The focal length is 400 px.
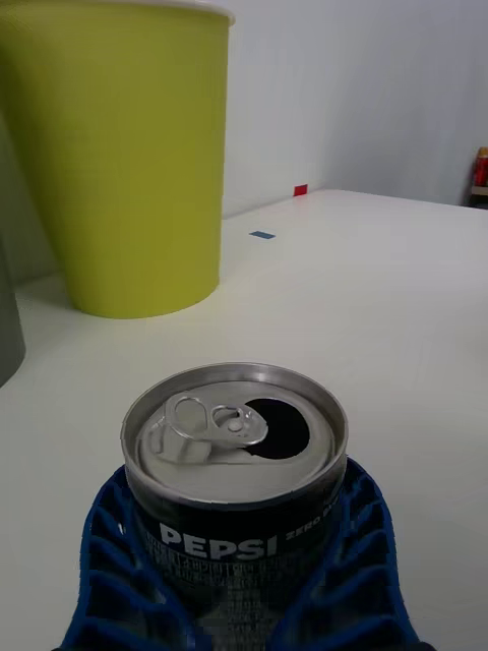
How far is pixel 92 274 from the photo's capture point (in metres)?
0.35

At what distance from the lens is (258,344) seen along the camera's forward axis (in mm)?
322

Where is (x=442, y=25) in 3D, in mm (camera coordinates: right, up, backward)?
(449, 676, -888)

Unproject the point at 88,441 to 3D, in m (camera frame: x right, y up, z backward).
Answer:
(-0.090, -0.067, -0.232)

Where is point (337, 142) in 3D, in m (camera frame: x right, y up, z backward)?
(0.189, 0.369, -0.793)

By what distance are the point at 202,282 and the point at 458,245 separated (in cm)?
34.8

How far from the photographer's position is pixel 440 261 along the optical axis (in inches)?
18.36

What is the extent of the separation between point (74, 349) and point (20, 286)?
6.87 inches

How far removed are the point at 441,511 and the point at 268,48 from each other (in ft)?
2.13

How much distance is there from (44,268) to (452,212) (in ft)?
2.04

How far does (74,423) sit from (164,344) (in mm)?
99

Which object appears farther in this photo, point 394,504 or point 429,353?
point 429,353

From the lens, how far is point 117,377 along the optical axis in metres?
0.29

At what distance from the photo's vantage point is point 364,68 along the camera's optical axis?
761 mm

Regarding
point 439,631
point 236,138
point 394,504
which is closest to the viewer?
point 439,631

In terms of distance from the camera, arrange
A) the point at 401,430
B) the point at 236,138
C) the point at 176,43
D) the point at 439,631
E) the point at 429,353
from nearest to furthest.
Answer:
the point at 439,631, the point at 401,430, the point at 176,43, the point at 429,353, the point at 236,138

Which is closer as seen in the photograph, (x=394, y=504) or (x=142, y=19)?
(x=394, y=504)

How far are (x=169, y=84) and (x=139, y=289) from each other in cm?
16.0

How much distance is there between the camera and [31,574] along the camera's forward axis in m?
0.17

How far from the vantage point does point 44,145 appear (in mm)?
290

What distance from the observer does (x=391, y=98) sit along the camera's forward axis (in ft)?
2.81

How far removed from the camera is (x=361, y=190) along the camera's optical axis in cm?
91.7

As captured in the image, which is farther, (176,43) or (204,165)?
(204,165)
